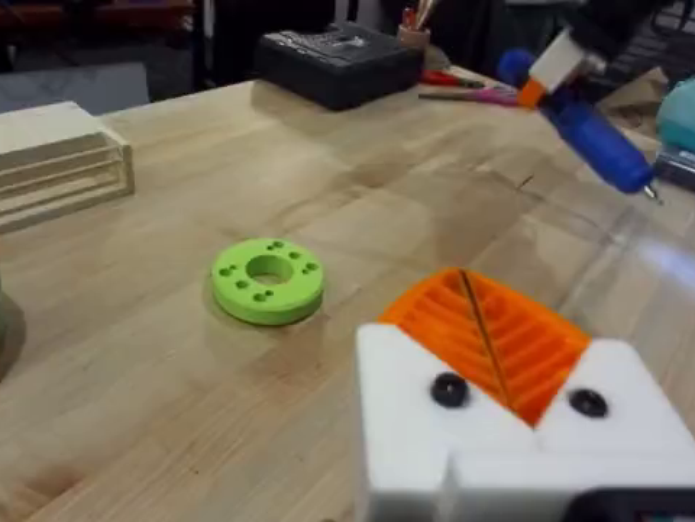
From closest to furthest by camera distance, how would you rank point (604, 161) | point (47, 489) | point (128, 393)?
point (47, 489) → point (128, 393) → point (604, 161)

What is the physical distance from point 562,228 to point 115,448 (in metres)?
0.484

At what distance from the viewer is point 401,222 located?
53.9 cm

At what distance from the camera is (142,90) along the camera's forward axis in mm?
1528

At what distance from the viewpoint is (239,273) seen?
1.325ft

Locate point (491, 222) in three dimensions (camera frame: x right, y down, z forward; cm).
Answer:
(15.3, -4.1, 56.7)

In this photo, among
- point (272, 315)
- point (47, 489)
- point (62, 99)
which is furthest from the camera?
point (62, 99)

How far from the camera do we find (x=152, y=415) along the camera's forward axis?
12.48 inches

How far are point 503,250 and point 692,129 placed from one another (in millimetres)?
377

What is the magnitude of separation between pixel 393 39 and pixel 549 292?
552 millimetres

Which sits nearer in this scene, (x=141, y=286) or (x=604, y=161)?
(x=141, y=286)

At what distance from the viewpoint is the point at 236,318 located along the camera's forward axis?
39.3 cm

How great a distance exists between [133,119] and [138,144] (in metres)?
0.063

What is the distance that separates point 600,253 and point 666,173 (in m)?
0.255

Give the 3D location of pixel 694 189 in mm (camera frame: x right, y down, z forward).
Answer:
(455, -94, 705)

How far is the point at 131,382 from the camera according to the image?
33.3cm

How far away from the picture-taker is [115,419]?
311mm

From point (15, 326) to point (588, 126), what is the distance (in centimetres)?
51.9

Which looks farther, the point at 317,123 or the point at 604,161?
the point at 317,123

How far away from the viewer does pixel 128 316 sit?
37.7 centimetres

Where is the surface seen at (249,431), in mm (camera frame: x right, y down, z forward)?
(-60, 104, 320)

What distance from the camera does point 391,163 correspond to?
642 mm
